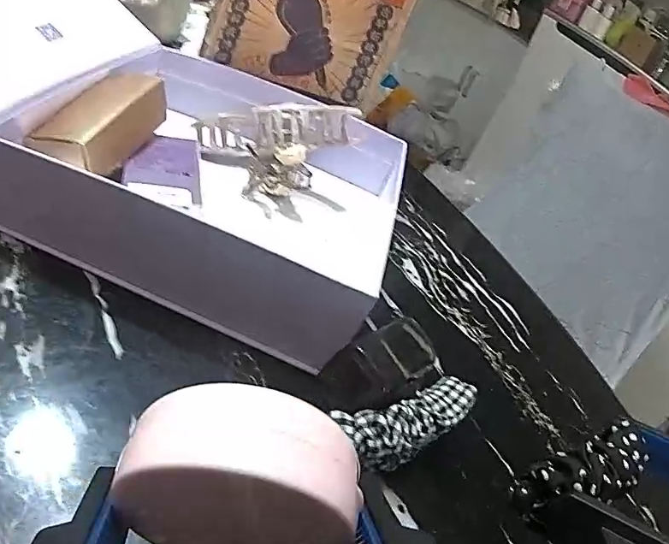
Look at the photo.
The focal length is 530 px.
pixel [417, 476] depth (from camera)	242 mm
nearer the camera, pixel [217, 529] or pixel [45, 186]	pixel [217, 529]
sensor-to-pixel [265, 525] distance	87 mm
